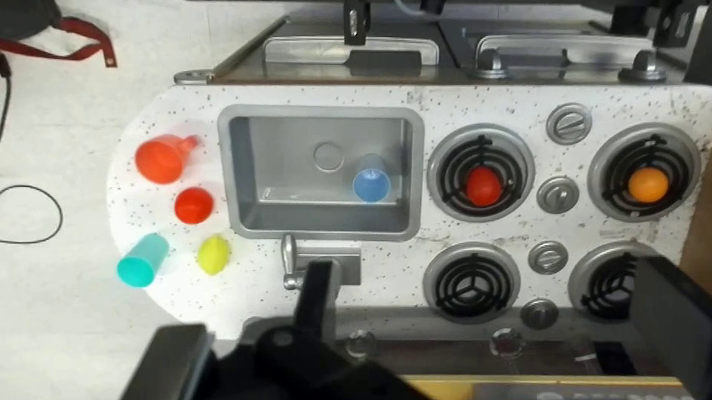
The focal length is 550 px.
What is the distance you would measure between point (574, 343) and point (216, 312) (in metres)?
0.498

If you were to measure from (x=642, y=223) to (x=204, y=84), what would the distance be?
0.581 m

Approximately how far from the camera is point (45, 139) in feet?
4.287

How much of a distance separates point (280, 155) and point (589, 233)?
1.400ft

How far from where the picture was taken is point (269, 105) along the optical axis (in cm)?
67.0

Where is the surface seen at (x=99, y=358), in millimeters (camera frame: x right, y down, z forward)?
(-725, 452, 1605)

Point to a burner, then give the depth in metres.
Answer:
(456, 165), 0.673 metres

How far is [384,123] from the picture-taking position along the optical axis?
0.731 meters

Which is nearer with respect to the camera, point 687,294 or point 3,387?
point 687,294

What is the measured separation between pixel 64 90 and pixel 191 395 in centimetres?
132.9

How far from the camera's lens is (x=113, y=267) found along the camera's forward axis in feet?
4.773

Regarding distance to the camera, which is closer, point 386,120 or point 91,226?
point 386,120

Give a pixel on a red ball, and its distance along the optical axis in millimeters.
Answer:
(483, 187), 659 millimeters

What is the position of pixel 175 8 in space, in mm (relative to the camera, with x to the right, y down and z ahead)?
(-364, -387, 1160)

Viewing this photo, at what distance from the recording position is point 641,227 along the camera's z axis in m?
0.709

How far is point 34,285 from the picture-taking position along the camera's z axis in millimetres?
1498

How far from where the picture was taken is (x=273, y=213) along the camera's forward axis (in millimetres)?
754

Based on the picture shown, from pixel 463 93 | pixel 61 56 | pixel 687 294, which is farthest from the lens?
pixel 61 56

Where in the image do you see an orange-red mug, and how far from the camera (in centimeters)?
(158, 160), 66.4 centimeters

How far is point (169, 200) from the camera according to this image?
739 millimetres
